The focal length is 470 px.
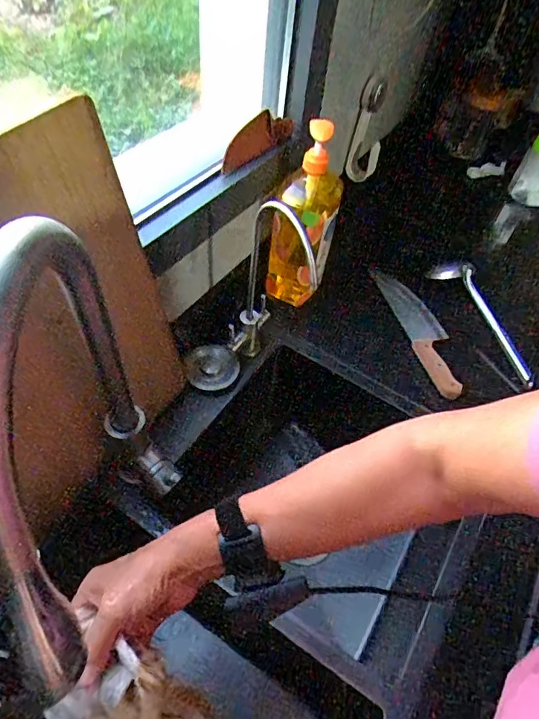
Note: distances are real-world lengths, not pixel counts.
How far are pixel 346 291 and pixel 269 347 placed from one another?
175 millimetres

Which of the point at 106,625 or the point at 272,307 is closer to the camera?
the point at 106,625

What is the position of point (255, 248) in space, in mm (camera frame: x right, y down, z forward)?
(-18, -145, 619)

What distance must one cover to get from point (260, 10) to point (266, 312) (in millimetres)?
395

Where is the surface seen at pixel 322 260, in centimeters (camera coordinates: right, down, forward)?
(8.7, -16.2, 77.3)

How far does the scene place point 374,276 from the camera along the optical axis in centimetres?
81.3

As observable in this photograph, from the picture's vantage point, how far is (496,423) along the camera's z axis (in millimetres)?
331

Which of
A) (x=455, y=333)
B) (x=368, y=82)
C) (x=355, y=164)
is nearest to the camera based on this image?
(x=368, y=82)

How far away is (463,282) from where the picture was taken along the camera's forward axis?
0.833 metres

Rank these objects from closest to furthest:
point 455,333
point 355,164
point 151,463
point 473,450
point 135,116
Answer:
point 473,450, point 151,463, point 455,333, point 355,164, point 135,116

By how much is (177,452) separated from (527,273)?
0.608 metres

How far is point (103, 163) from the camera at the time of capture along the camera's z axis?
417 mm

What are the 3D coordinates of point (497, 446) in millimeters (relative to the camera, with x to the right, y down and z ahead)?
(157, 60, 324)

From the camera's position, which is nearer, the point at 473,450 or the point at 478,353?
the point at 473,450

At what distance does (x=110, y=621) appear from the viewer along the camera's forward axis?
1.192 feet

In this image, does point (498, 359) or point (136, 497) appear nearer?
point (136, 497)

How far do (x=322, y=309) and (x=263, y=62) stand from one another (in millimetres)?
379

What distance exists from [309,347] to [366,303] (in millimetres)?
130

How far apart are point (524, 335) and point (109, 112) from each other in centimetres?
234.2

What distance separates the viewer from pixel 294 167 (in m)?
0.659

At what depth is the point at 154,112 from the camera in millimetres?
2363

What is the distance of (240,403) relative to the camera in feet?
2.394

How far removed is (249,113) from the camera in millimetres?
738
